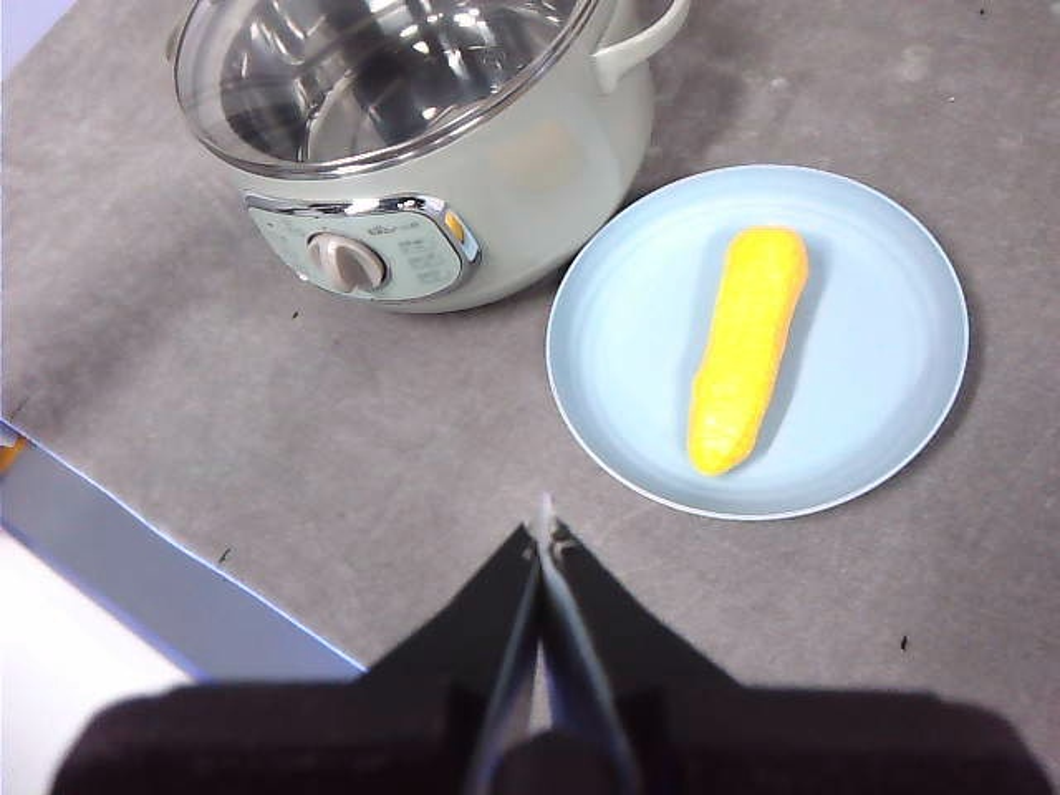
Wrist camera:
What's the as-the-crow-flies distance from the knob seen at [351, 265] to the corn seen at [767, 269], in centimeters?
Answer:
19.9
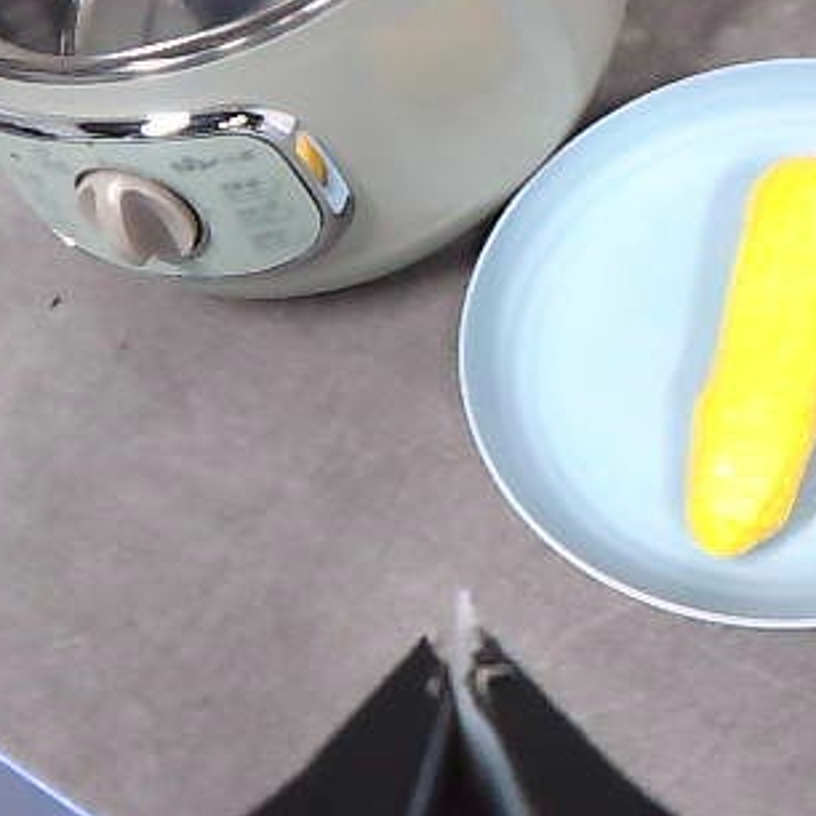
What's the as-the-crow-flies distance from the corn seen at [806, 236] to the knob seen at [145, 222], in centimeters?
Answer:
19.7
